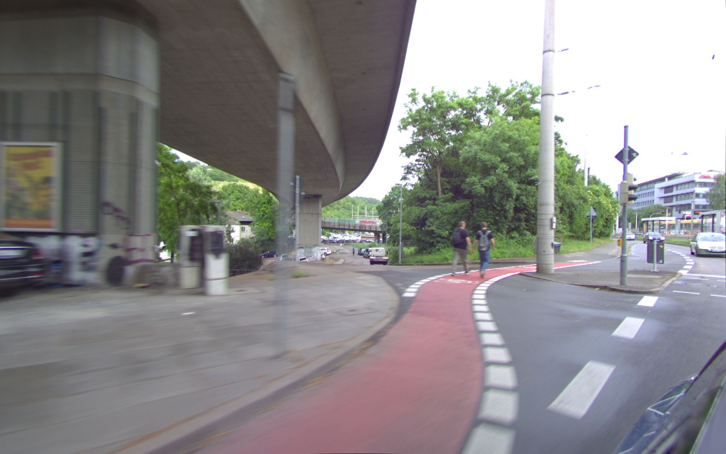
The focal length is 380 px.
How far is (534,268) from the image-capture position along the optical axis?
51.8 ft

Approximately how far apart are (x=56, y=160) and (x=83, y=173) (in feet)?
1.82

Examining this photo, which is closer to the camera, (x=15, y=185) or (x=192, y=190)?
(x=15, y=185)

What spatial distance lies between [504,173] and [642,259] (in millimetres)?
8174

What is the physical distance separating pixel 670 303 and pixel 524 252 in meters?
14.8

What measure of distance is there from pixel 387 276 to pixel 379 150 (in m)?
29.0

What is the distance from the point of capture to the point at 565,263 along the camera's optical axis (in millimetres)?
18526

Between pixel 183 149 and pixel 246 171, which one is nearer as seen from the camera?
pixel 183 149

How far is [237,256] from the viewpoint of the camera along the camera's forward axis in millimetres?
48097

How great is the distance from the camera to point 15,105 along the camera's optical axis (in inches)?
327

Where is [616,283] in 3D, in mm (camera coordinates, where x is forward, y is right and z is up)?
(9938, 6841, -1544)

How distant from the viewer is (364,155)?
42.8 m

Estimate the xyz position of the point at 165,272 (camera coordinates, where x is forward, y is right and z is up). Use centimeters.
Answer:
(861, -441, -111)

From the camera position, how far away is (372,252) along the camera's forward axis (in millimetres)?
44940

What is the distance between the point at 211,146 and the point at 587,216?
30848mm

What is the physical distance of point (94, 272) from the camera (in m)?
8.29

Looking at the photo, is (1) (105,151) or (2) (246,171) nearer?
(1) (105,151)

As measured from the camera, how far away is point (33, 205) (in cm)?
822

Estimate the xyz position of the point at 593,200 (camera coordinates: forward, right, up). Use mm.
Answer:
(31974, 20056, 1825)

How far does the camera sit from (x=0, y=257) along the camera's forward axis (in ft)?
21.7

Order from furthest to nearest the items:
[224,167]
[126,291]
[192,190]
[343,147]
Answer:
[192,190], [343,147], [224,167], [126,291]

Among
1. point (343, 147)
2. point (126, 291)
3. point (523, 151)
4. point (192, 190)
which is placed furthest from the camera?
point (192, 190)

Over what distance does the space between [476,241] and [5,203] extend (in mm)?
12549
